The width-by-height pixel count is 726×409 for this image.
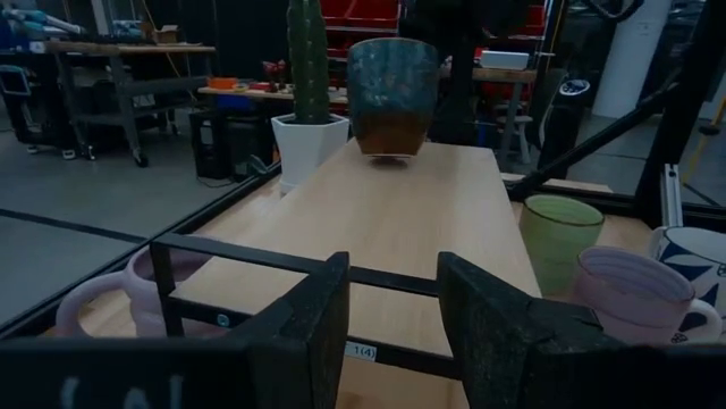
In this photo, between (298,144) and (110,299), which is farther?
(298,144)

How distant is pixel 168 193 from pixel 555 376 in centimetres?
331.6

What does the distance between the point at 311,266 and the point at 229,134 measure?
321.1 cm

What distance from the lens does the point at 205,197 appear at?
9.671 ft

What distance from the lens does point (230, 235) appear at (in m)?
0.56

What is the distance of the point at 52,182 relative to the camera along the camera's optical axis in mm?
3021

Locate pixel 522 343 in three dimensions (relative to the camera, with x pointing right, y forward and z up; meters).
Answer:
(0.026, 0.061, -0.023)

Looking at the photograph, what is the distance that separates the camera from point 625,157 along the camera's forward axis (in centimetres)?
378.7

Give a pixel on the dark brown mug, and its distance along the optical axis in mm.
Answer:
[390,96], 349 mm

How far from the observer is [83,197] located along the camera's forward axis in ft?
9.19

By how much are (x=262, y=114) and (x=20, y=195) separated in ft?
6.25

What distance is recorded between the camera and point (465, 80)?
646 mm

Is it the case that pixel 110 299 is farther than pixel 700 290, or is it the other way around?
pixel 110 299

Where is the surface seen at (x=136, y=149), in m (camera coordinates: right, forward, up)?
(-2.199, 3.501, 0.562)

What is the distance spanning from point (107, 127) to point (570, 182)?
14.185 ft

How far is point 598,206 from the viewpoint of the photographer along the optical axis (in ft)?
2.36

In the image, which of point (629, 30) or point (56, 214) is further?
point (629, 30)

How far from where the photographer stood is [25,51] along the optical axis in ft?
10.91
